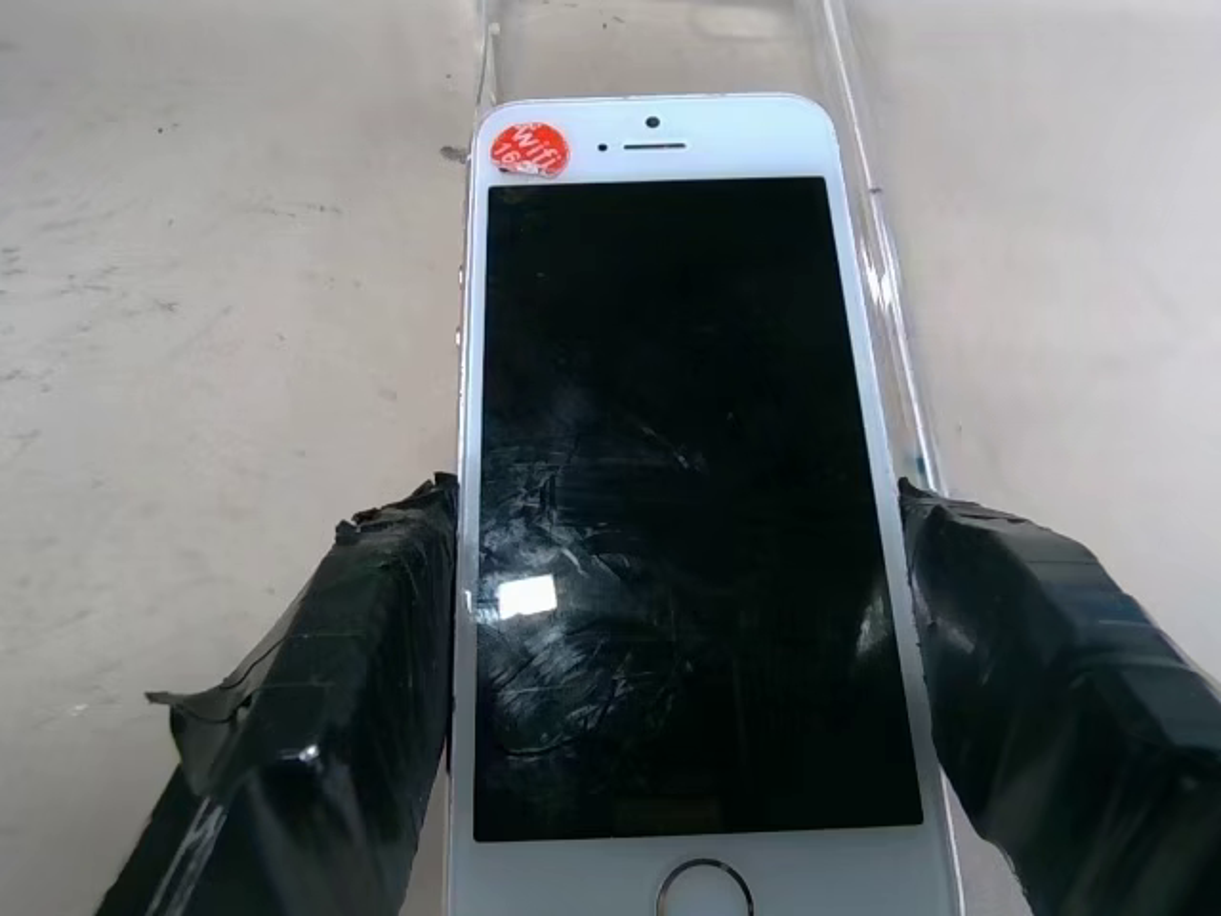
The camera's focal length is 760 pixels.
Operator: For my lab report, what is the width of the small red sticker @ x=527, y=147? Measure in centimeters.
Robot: 1.2 cm
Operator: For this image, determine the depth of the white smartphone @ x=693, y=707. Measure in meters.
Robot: 0.085 m
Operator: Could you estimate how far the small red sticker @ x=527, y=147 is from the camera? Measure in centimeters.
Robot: 11.5 cm
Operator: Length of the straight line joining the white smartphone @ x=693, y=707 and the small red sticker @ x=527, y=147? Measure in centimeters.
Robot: 8.4 cm
